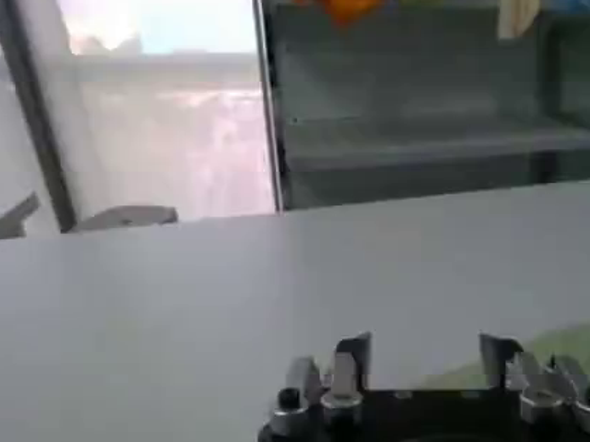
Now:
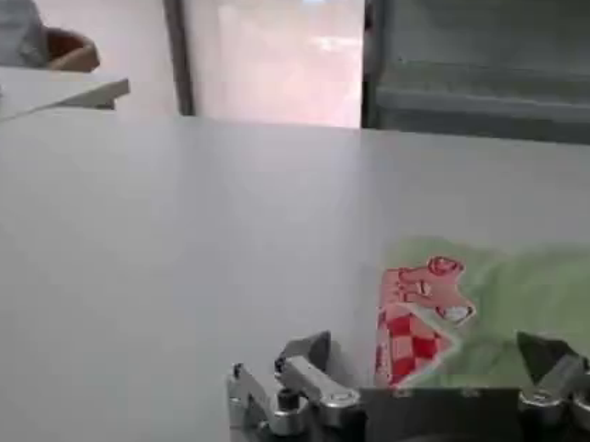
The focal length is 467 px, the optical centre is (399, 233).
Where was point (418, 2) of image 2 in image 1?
[302, 65]
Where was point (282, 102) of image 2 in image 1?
[173, 178]
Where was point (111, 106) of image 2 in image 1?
[20, 230]
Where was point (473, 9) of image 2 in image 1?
[355, 66]
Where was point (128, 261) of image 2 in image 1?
[203, 397]
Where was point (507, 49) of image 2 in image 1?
[392, 98]
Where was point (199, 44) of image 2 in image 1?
[67, 133]
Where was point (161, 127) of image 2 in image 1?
[121, 245]
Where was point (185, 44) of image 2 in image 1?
[50, 135]
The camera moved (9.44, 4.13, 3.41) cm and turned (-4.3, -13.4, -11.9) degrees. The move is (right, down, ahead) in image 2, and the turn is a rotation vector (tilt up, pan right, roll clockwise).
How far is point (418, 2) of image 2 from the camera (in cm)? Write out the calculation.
In image 1: (302, 65)
Lens distortion: small
Without the rotation = (302, 65) rotated by (4.3, 13.4, 11.9) degrees = (451, 21)
Parallax in x = 451 - 418 = 33 px
Pixels from centre = 451 - 399 = 52 px
Depth = (focal length * move right - pixels from centre * move ahead) / parallax = (467 * 9.44 - 52 * 3.41) / 33 = (4408.48 - 177.32) / 33 = 4231.16 / 33 = 128.2 cm
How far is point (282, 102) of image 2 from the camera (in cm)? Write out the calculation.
In image 1: (173, 178)
Lens distortion: small
Without the rotation = (173, 178) rotated by (4.3, 13.4, 11.9) degrees = (311, 116)
Parallax in x = 311 - 282 = 29 px
Pixels from centre = 311 - 399 = -88 px
Depth = (focal length * move right - pixels from centre * move ahead) / parallax = (467 * 9.44 - (-88) * 3.41) / 29 = (4408.48 - (-300.08)) / 29 = 4708.56 / 29 = 162.4 cm
